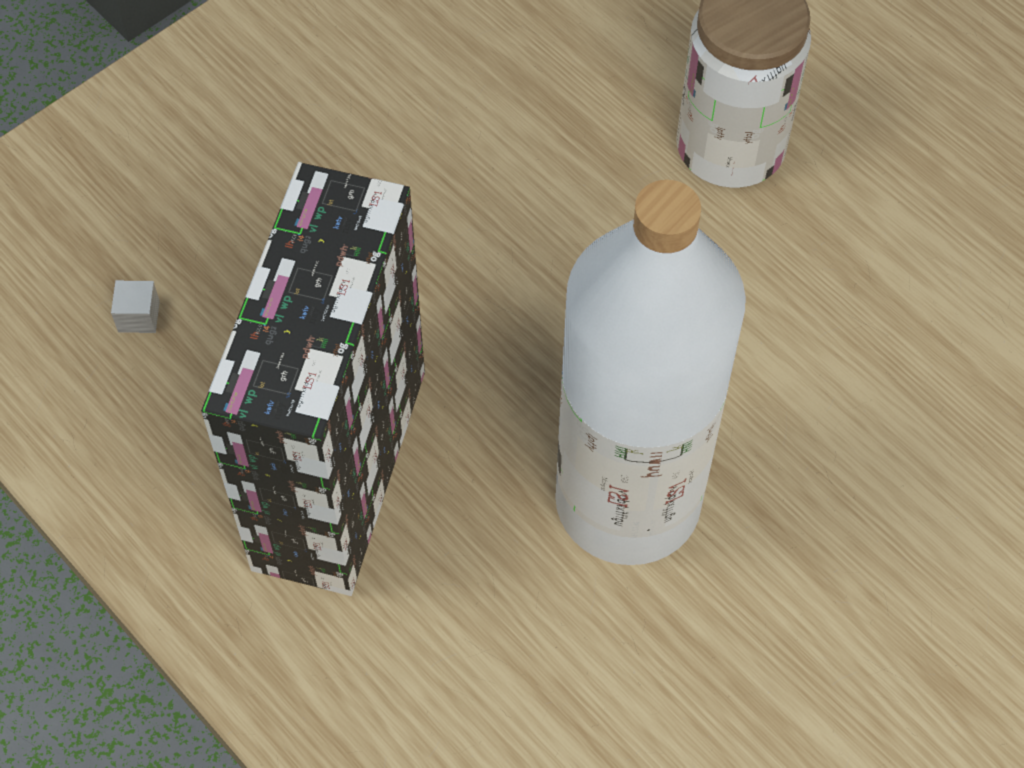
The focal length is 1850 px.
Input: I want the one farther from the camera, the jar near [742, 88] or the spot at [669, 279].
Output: The jar near [742, 88]
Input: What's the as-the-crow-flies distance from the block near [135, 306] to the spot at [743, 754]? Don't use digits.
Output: Forty-six centimetres
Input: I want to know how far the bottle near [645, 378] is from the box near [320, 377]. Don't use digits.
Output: Sixteen centimetres
